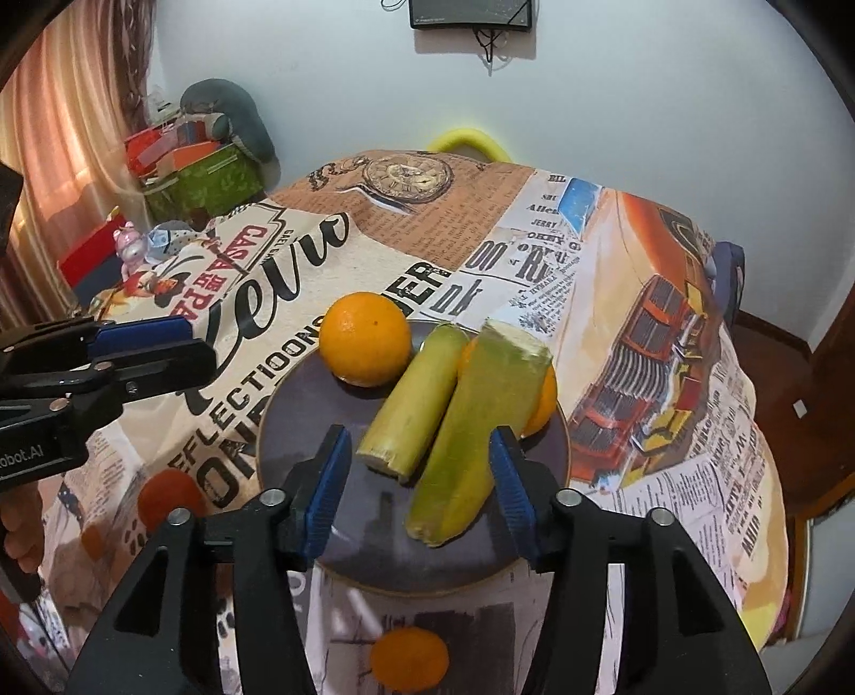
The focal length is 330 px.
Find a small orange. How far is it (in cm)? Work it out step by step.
Location: (363, 341)
Opposite edges: (365, 292), (365, 386)
Apparent size = 386 - 292 = 94 px
True size ≈ 6.2 cm
Distance = focal length · true size / apparent size = 330 · 6.2 / 94 = 21.8 cm
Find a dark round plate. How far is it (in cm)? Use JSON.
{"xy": [369, 548], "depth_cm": 15.4}
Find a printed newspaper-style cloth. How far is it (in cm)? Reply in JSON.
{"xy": [598, 271], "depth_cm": 29.6}
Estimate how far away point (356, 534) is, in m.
0.160
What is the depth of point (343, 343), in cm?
20.3
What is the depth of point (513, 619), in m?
0.129
